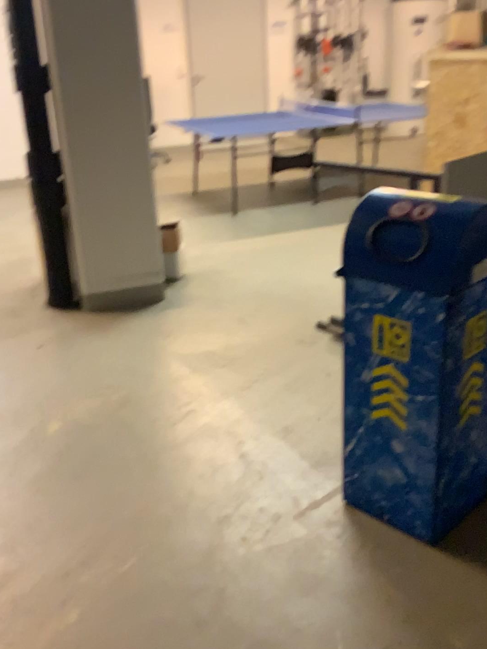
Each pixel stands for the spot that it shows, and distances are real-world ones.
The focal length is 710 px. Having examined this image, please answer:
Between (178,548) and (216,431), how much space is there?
2.46ft

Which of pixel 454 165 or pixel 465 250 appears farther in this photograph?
pixel 454 165

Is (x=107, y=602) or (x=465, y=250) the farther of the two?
(x=107, y=602)

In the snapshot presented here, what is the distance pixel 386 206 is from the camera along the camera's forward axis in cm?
213

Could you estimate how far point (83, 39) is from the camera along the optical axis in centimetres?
388

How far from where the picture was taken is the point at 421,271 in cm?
200

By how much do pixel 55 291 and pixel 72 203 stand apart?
61 centimetres

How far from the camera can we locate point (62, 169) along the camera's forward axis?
4075 millimetres

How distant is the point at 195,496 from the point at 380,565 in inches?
28.4

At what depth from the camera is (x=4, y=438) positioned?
310cm

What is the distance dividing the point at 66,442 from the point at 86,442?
88 millimetres

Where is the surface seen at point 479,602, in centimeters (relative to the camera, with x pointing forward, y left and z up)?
(207, -68, -80)

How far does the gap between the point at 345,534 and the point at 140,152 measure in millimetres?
2689

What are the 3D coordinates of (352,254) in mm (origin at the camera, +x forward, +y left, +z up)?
(2167, -334, 214)

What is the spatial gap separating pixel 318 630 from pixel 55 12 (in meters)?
3.28

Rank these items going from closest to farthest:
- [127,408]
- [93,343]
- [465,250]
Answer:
[465,250] → [127,408] → [93,343]

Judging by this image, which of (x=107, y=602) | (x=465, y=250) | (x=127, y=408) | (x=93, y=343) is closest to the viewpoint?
(x=465, y=250)

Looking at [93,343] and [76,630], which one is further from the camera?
[93,343]

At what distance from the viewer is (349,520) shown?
2447 millimetres

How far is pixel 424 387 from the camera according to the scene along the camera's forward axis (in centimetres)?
211

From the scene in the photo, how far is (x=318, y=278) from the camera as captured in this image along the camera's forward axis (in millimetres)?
4913

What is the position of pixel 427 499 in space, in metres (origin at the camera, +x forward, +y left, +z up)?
(2.23, -0.58, -0.55)

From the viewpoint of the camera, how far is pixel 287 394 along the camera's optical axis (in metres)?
3.33
